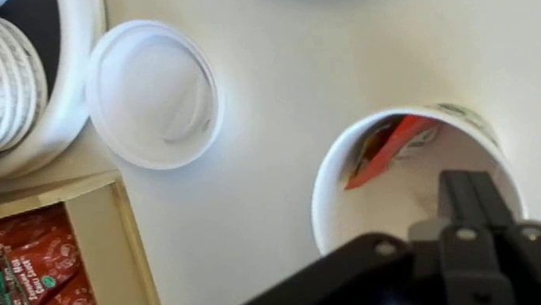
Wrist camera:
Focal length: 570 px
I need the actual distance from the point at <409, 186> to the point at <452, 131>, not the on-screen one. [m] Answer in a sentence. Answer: The 3D distance between the point at <409, 186> and the point at <452, 131> comes to 0.039 m.
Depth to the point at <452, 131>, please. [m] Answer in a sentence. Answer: As far as I can tell, the point at <452, 131> is 0.304 m from the camera.
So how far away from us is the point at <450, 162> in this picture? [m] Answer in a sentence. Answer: The depth at the point at <450, 162> is 0.309 m.
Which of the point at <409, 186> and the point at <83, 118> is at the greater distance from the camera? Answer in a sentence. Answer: Of the pair the point at <409, 186> and the point at <83, 118>, the one farther out is the point at <83, 118>.
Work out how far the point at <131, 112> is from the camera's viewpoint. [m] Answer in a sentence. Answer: The point at <131, 112> sits 0.394 m from the camera.
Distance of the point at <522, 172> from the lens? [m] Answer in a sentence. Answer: In this image, the depth of the point at <522, 172> is roughly 0.301 m.
